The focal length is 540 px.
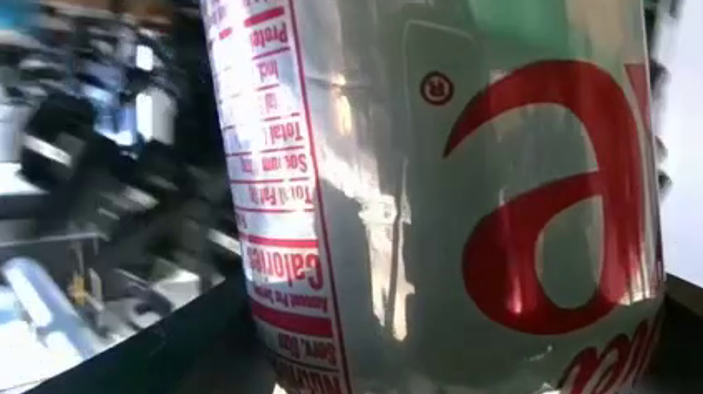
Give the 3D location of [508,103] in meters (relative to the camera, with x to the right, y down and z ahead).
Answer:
(0.018, -0.011, 0.062)

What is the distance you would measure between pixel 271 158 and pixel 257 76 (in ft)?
0.034

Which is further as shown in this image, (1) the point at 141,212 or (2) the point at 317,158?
(1) the point at 141,212

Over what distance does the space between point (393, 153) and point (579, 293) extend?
3.0 centimetres

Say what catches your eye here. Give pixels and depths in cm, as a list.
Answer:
- can (436, 179): 6.4 cm

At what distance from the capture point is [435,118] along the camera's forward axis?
63 mm

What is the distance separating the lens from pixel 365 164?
0.065 m

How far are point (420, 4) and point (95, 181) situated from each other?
33.0cm

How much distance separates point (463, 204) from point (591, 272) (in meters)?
0.020

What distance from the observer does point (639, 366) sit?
0.074 metres

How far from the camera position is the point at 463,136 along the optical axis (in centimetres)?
6.3

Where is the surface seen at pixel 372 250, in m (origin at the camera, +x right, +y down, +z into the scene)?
(0.003, 0.007, 0.067)

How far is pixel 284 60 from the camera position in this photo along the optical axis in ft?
0.216

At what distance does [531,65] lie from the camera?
2.43 inches

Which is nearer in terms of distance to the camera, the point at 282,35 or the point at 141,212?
the point at 282,35

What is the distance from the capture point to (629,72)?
0.065 meters

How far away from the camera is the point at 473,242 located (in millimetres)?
65
